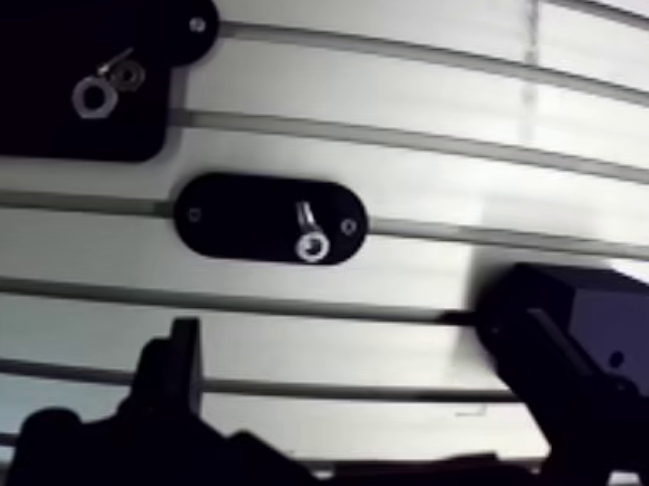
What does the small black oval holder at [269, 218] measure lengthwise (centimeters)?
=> 10.7
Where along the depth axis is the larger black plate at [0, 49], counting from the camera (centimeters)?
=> 32.0
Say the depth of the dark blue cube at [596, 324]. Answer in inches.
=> 11.8
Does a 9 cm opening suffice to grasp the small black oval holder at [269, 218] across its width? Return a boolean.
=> true
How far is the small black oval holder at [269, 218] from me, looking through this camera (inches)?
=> 13.4
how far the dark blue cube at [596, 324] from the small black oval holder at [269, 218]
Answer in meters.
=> 0.184
